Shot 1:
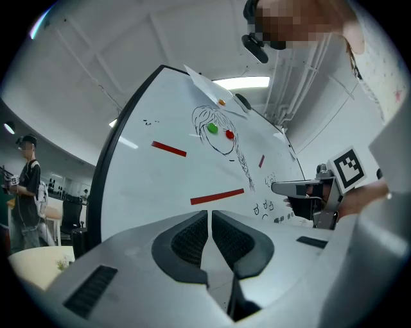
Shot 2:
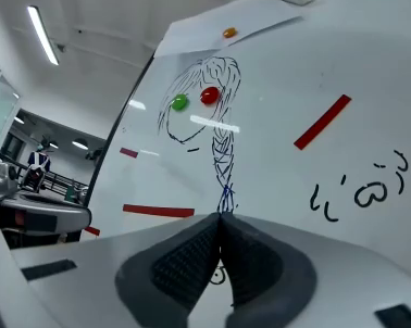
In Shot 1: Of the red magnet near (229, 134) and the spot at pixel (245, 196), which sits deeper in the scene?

the red magnet near (229, 134)

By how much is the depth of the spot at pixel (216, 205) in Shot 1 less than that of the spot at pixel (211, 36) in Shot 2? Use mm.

121 mm

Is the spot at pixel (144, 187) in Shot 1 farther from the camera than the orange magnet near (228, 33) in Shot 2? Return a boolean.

false

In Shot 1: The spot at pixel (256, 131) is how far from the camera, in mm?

approx. 396 mm

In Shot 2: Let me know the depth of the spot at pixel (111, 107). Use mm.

approx. 3442 mm

